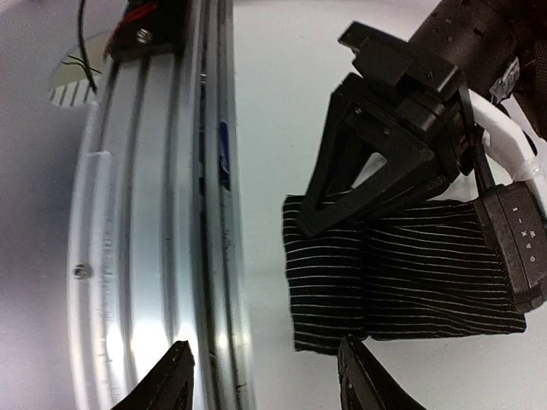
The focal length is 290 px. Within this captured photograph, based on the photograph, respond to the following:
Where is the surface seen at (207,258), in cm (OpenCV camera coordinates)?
(-3.7, 3.2, 17.5)

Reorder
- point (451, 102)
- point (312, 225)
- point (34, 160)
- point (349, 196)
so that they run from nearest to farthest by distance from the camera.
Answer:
point (451, 102), point (349, 196), point (312, 225), point (34, 160)

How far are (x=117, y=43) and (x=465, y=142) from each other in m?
0.275

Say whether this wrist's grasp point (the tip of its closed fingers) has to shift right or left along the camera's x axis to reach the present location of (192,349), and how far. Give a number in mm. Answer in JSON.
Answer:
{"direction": "left", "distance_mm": 42}

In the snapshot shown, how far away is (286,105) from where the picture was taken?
0.215m

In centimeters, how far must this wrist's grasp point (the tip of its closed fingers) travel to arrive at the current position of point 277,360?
7.7

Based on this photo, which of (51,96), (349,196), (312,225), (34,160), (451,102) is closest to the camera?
(451,102)

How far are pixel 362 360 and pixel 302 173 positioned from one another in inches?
5.48

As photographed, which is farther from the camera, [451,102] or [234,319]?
[234,319]

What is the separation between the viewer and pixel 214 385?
0.150 meters

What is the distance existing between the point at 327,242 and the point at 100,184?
15.2 cm

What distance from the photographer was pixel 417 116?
0.100m

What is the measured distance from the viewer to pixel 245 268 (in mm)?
176

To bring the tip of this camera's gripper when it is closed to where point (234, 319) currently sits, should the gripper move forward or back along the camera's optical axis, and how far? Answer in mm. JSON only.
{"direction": "forward", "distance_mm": 72}

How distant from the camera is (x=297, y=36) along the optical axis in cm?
24.3

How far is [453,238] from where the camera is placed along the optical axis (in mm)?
162

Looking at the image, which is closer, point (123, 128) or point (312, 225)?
point (312, 225)

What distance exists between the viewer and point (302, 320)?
160 mm

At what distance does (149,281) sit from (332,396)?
0.429 ft

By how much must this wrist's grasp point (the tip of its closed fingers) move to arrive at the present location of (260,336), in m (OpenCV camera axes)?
(-0.004, 0.026, 0.070)

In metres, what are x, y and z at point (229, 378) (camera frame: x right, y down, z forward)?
(-0.022, 0.103, 0.153)

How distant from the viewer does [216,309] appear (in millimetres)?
166

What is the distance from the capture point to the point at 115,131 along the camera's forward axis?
0.634 feet

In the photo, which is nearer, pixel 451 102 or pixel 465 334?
pixel 451 102

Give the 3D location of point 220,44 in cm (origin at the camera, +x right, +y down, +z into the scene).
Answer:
(-4.3, -14.6, 23.7)

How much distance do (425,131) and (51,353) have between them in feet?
0.793

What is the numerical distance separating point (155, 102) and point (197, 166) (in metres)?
0.067
